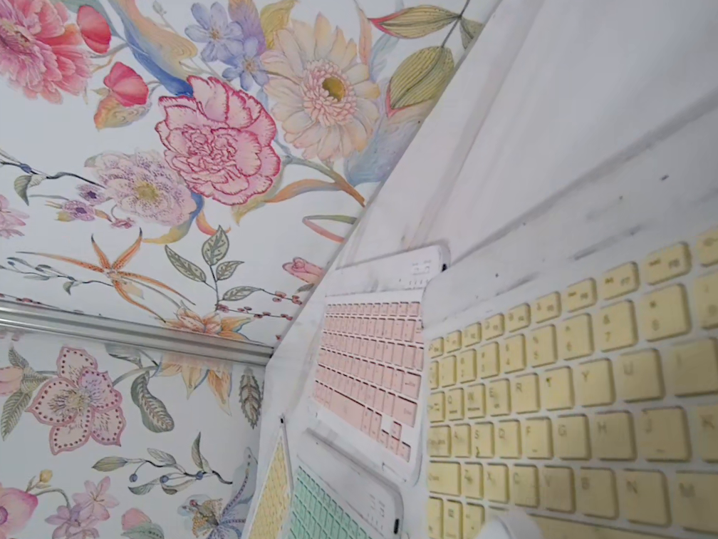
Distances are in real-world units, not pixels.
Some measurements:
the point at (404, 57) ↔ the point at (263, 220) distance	251 millimeters
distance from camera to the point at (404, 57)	406 millimeters
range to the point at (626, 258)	178 millimeters
